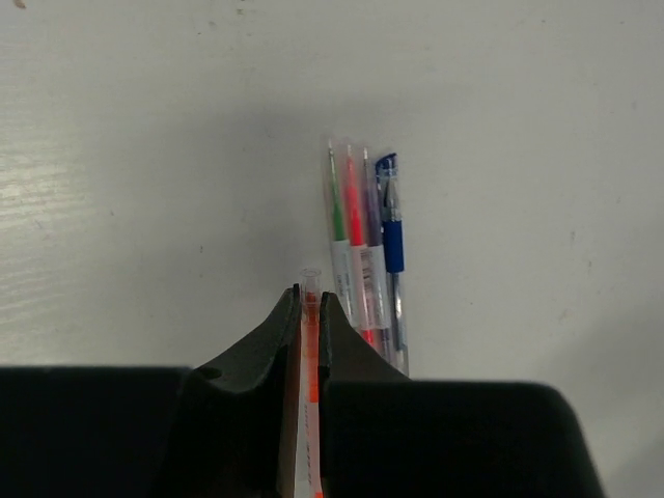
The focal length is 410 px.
### As seen in the photo, which lies farther from the camera: the surface at column 251, row 359 or the surface at column 656, row 271?
the surface at column 656, row 271

### As seen in the photo, which lies farther from the camera: the surface at column 264, row 154 or the surface at column 575, row 110?
the surface at column 575, row 110

### As seen in the photo, which lies farther from the camera: the surface at column 106, row 76 or the surface at column 599, row 42?
the surface at column 599, row 42

### Measure the surface at column 575, row 110 to the surface at column 251, row 359, straight line.
around 30.6cm

### the camera and the surface at column 22, row 349 more than 10cm apart?
yes

